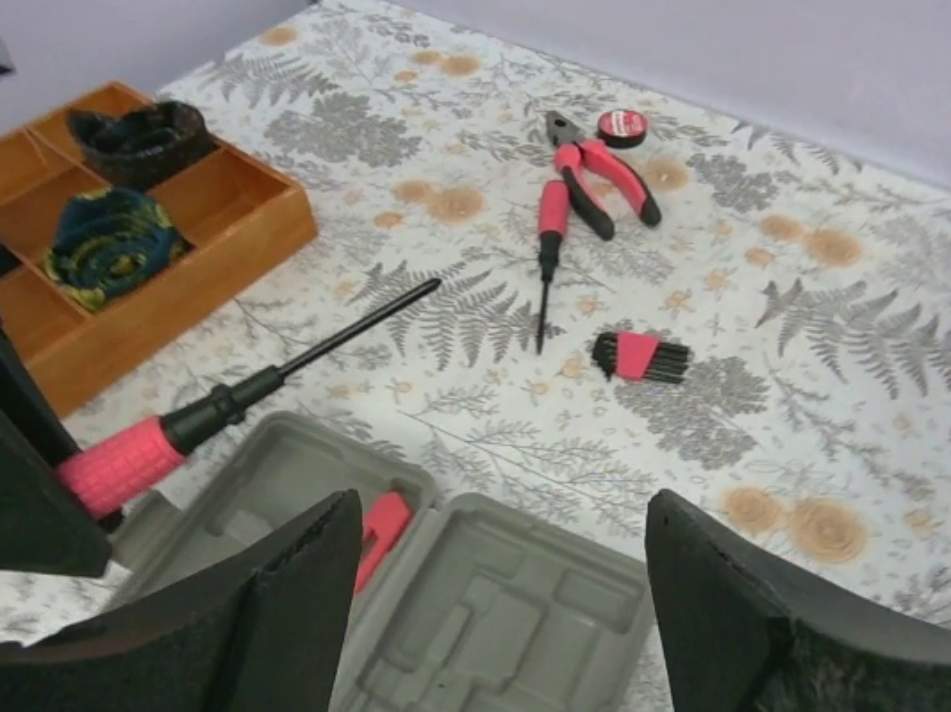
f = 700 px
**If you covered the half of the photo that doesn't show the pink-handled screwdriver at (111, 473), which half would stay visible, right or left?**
Left.

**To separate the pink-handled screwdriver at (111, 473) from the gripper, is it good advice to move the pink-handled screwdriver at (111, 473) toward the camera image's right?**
No.

